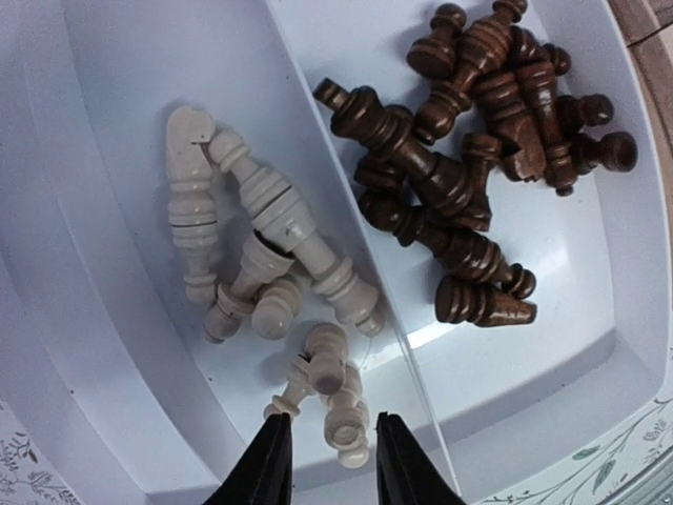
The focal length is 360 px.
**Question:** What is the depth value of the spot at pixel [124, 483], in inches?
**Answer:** 5.4 inches

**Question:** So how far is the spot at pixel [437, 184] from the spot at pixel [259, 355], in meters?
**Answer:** 0.087 meters

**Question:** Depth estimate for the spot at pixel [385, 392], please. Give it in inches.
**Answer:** 5.2 inches

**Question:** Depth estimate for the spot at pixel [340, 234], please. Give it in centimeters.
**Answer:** 12.0 centimeters

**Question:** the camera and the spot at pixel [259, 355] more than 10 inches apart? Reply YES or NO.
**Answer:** NO

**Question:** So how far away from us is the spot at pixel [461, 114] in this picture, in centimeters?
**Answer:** 11.1 centimeters

